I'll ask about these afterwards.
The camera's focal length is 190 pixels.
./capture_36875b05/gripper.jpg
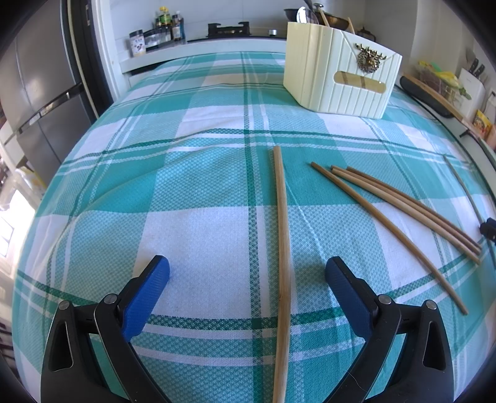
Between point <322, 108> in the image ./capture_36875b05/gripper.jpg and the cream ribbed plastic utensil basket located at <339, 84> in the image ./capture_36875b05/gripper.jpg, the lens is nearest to the cream ribbed plastic utensil basket located at <339, 84> in the image ./capture_36875b05/gripper.jpg.
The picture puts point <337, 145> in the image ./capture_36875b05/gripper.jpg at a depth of one hundred eighty-six millimetres.
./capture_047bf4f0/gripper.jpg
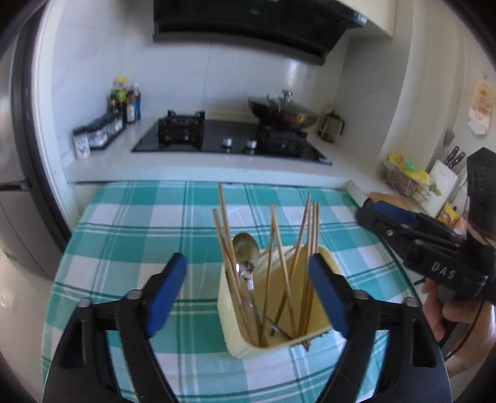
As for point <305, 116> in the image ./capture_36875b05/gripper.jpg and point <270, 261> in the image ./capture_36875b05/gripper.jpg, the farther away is point <305, 116> in the image ./capture_36875b05/gripper.jpg.
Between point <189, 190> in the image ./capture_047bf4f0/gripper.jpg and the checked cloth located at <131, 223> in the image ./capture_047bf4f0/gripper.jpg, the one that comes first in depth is the checked cloth located at <131, 223> in the image ./capture_047bf4f0/gripper.jpg.
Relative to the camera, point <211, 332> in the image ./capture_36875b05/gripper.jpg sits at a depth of eighty-nine millimetres.
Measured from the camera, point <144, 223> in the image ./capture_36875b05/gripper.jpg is one hundred thirty millimetres away.
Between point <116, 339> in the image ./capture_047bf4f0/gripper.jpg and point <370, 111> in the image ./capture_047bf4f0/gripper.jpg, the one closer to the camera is point <116, 339> in the image ./capture_047bf4f0/gripper.jpg.
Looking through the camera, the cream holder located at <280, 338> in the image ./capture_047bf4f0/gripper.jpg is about two hundred sixty millimetres away.
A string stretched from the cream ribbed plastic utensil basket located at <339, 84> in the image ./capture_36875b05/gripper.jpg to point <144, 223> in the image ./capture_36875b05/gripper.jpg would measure two hundred seventy-three millimetres.
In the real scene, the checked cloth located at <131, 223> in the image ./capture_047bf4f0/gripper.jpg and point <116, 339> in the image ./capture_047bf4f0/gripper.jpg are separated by two hundred seventy-one millimetres, point to point.
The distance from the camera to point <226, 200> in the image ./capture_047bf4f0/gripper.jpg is five hundred nineteen millimetres.
